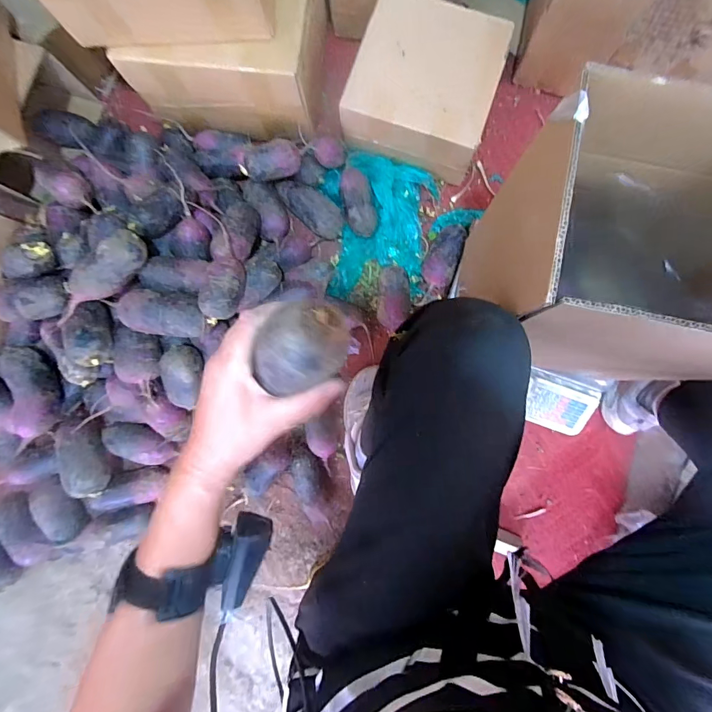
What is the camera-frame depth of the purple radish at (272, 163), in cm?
73.5
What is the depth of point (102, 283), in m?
0.580
